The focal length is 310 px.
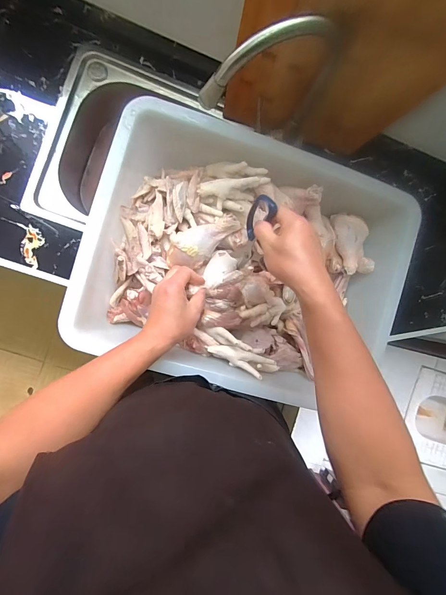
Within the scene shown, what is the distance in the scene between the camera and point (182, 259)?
0.492m

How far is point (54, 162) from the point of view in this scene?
0.568 m

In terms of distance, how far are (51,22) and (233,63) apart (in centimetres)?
41.6

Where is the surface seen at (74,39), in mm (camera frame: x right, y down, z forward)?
(-257, -446, 544)

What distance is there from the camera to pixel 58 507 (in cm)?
19.2

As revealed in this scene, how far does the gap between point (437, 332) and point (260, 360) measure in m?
0.458

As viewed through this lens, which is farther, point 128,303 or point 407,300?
point 407,300

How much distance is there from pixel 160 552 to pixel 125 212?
1.461 ft

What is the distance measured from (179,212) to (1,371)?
1.122m

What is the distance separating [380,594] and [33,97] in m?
0.758

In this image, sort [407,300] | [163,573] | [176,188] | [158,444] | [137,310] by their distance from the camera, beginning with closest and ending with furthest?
[163,573], [158,444], [176,188], [137,310], [407,300]

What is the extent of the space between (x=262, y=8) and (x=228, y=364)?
0.470 m

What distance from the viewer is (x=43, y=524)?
0.588 feet

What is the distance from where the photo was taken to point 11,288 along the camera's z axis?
1180 millimetres

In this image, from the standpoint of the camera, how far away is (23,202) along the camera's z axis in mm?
552

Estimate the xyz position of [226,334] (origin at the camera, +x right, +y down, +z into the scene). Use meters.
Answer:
(0.005, 0.060, 0.509)

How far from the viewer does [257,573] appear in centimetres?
17.5

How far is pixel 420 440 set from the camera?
1.305m

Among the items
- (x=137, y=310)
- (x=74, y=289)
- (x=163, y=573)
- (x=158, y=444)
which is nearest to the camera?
(x=163, y=573)

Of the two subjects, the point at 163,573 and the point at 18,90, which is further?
the point at 18,90

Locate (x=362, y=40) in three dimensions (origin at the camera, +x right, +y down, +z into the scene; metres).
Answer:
(0.158, -0.291, 0.356)

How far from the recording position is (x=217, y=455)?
27.4 centimetres
